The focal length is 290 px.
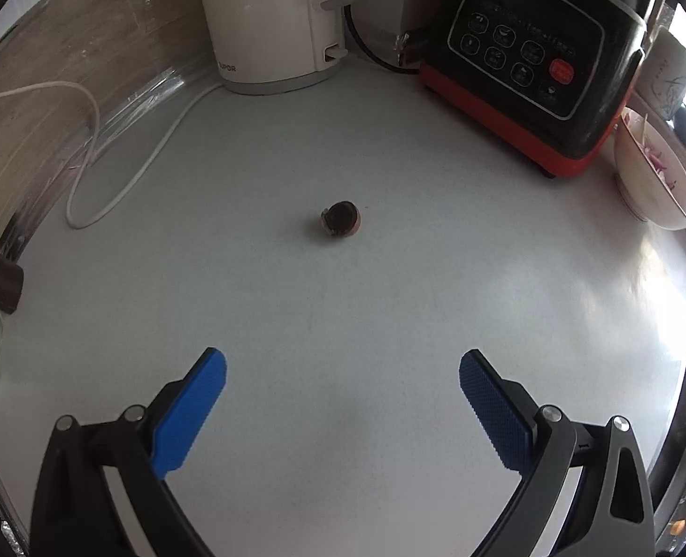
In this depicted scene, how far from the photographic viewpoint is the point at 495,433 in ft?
0.255

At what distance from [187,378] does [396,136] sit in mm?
225

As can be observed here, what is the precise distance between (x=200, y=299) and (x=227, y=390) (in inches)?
2.40

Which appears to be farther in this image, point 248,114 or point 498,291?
point 248,114

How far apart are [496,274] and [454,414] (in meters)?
0.095

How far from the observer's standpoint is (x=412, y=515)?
0.401ft

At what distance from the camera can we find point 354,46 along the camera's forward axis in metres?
0.259

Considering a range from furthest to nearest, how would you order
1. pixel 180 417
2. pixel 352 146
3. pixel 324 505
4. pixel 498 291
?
pixel 352 146 > pixel 498 291 > pixel 324 505 > pixel 180 417

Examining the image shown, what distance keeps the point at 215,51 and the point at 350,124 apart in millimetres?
175

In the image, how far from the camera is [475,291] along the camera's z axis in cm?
17.0

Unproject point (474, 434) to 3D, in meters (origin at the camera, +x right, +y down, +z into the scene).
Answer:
(0.077, 0.092, 0.139)

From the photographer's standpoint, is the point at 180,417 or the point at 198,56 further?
the point at 198,56

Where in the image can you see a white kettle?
(273, 26)

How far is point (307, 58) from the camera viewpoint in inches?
8.47

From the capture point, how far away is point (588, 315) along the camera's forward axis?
0.530ft

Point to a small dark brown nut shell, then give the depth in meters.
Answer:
(342,217), 0.174 meters

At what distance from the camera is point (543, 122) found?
16.4 centimetres

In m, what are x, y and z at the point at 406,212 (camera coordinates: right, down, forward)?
(0.044, -0.045, 0.190)

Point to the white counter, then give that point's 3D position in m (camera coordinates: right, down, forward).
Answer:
(301, 322), at (-0.024, 0.026, 0.165)

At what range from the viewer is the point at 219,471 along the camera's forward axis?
13.2cm
